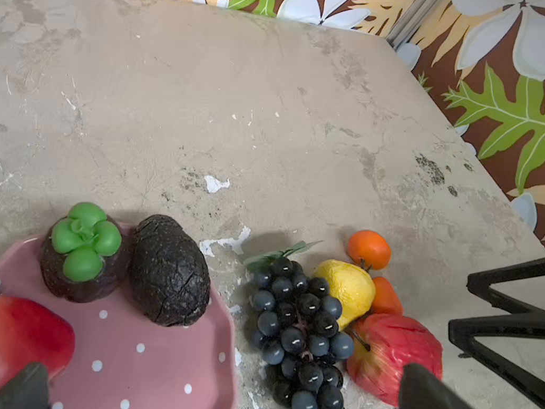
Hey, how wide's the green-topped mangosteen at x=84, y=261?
around 59 millimetres
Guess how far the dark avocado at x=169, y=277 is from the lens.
around 242 millimetres
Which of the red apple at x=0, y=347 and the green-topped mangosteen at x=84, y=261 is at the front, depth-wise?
the red apple
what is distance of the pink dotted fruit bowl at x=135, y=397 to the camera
around 244 millimetres
